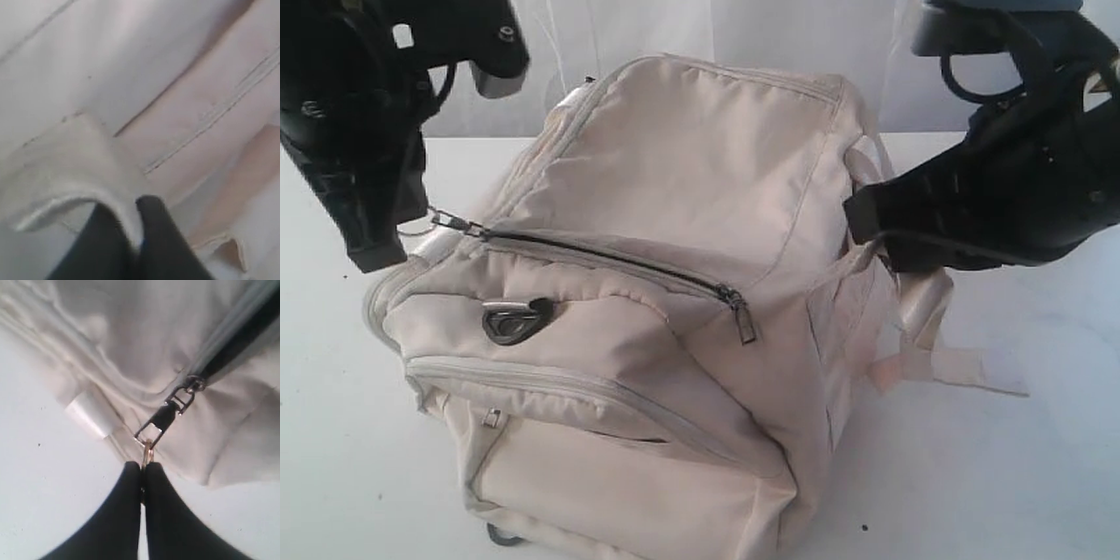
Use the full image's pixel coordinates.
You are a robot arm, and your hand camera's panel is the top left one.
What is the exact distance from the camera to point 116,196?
11.4 centimetres

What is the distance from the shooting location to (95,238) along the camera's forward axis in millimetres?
96

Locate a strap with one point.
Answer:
(58, 171)

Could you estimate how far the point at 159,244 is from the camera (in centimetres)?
9.5

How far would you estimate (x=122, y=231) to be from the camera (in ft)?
0.33

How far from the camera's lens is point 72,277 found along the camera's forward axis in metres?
0.08

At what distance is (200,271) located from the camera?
3.48 inches

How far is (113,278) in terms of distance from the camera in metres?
0.09

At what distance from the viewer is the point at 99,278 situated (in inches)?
3.30
